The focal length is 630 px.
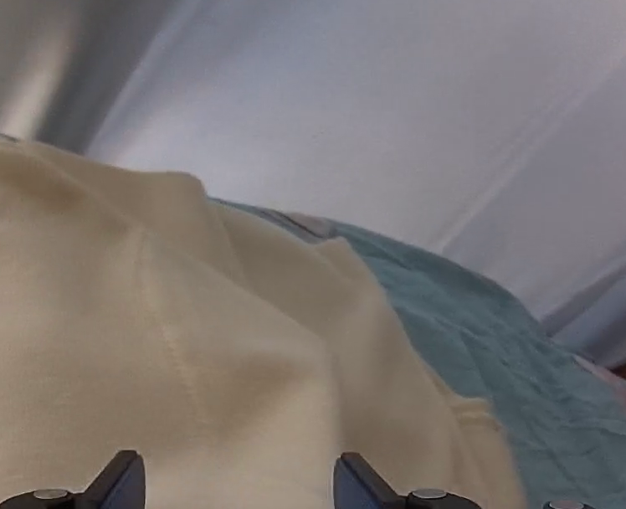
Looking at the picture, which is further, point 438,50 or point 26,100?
point 438,50

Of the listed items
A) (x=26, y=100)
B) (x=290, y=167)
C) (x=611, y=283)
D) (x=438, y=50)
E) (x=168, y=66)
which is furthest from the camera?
(x=611, y=283)

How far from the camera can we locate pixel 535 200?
1.953 feet

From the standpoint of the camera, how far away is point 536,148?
552mm

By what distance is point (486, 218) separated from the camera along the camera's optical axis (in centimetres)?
60.6

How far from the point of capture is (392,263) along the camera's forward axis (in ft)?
1.725

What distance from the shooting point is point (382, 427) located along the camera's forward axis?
1.039ft

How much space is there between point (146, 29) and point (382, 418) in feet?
0.942

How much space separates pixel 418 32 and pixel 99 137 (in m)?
0.251

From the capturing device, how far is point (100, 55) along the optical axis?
0.385 metres

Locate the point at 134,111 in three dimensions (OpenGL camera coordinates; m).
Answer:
(-0.128, 0.107, -0.438)

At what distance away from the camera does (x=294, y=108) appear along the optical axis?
47.4 cm

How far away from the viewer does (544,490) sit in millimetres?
397

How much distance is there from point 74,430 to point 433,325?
0.306 m

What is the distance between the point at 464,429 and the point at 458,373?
0.075 meters

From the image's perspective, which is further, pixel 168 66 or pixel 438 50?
pixel 438 50

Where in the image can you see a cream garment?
[151, 332]

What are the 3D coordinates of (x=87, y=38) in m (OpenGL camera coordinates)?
(-0.141, 0.142, -0.369)
